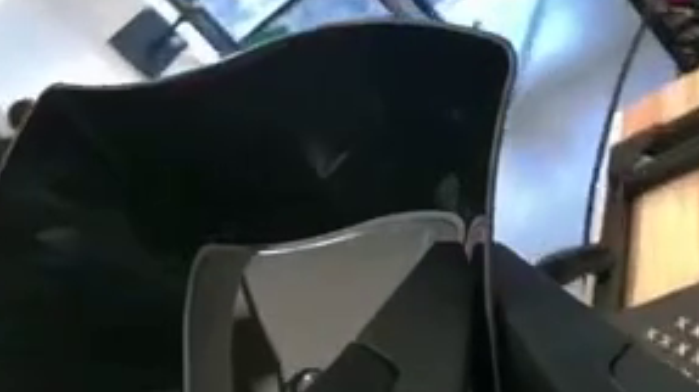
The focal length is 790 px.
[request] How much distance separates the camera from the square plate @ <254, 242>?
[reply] 155 millimetres
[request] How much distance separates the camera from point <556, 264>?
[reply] 689 millimetres
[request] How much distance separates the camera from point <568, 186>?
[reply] 2773 millimetres
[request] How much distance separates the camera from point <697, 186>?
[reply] 700 millimetres
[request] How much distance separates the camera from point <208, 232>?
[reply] 156 millimetres
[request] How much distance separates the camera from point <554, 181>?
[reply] 2875 millimetres
